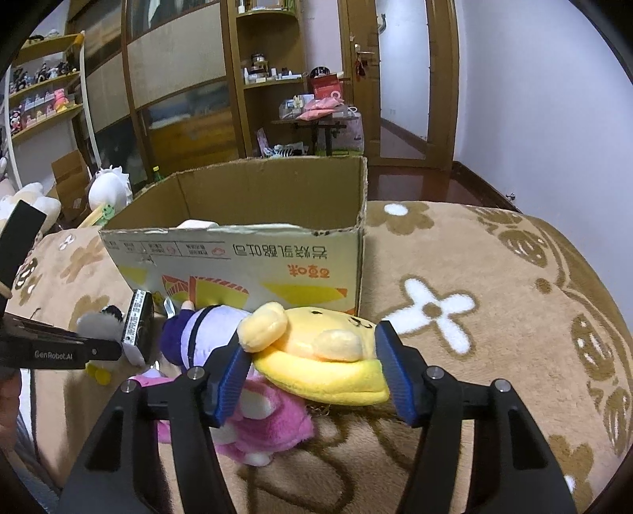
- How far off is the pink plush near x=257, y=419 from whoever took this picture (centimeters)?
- The picture puts the pink plush near x=257, y=419 at a depth of 10.5 cm.
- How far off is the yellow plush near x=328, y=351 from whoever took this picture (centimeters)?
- The picture puts the yellow plush near x=328, y=351 at a depth of 9.2 cm.
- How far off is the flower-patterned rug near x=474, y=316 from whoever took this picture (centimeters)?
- The picture puts the flower-patterned rug near x=474, y=316 at a depth of 18.8 cm.
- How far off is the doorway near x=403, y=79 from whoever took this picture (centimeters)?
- The picture puts the doorway near x=403, y=79 at a depth of 135.1 cm.
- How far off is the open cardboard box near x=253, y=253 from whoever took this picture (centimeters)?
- The picture puts the open cardboard box near x=253, y=253 at a depth of 14.0 cm.
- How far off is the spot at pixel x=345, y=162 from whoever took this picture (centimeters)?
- The picture puts the spot at pixel x=345, y=162 at a depth of 22.9 cm.
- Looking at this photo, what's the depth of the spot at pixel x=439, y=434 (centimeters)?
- From the viewpoint of this photo, the spot at pixel x=439, y=434 is 4.7 cm away.
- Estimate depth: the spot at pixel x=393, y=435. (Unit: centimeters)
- The spot at pixel x=393, y=435 has a depth from the camera of 12.5 cm.
